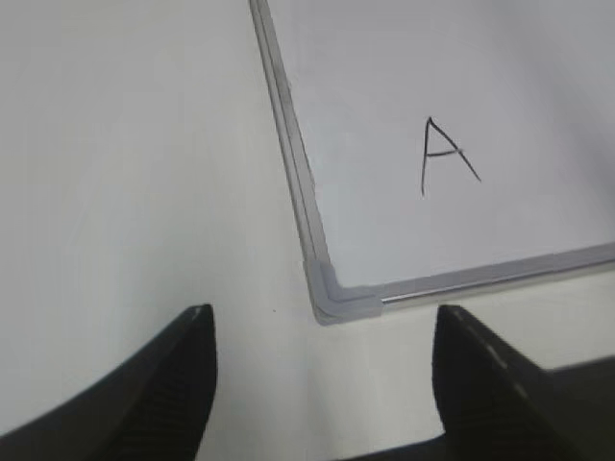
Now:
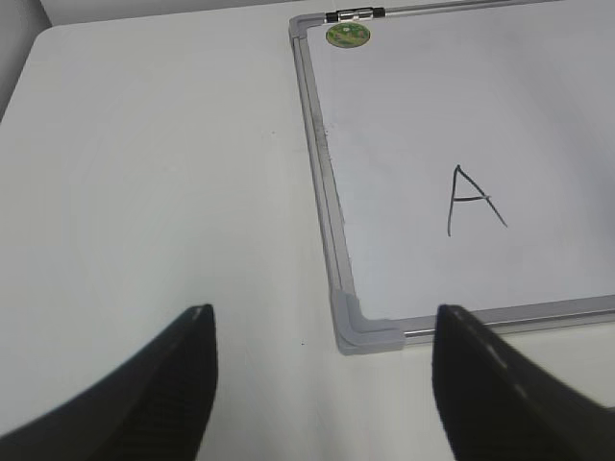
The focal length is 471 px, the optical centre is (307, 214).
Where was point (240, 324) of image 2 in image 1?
[212, 301]
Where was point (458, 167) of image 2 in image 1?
[430, 120]
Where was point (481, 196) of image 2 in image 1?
[454, 150]
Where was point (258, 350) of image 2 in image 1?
[233, 326]
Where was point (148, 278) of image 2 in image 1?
[108, 258]
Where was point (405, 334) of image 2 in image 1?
[383, 301]
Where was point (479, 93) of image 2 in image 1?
[448, 37]
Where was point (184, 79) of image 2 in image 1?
[129, 30]
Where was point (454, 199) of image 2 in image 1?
[426, 155]
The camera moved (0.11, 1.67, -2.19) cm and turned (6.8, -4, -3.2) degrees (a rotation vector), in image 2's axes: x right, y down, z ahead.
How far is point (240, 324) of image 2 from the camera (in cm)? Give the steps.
In image 1: (212, 301)
Lens distortion: small
With the camera's turn undone = (212, 301) rotated by (-6.8, 4, 3.2) degrees = (237, 354)
Parallax in y = 354 − 324 = 30 px
Pixels from centre = 354 − 214 = 140 px
Depth = (focal length × move down − pixels from centre × move ahead) ÷ parallax = (471 × 1.67 − 140 × (-2.19)) ÷ 30 = (786.57 − (-306.6)) ÷ 30 = 1093.17 ÷ 30 = 36.4 cm
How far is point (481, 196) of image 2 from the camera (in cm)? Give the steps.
In image 1: (454, 150)
Lens distortion: small
With the camera's turn undone = (454, 150) rotated by (-6.8, 4, 3.2) degrees = (491, 215)
Parallax in y = 215 − 196 = 19 px
Pixels from centre = 215 − 214 = 1 px
Depth = (focal length × move down − pixels from centre × move ahead) ÷ parallax = (471 × 1.67 − 1 × (-2.19)) ÷ 19 = (786.57 − (-2.19)) ÷ 19 = 788.76 ÷ 19 = 41.5 cm
